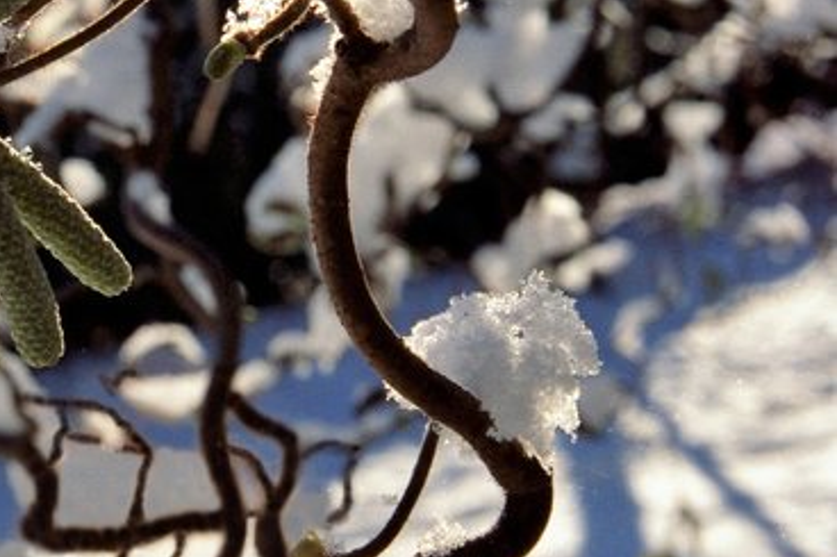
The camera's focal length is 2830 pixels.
Operator: Does the snow on branch at pixel <515, 358> measure less than 6cm from side to side?
Robot: yes
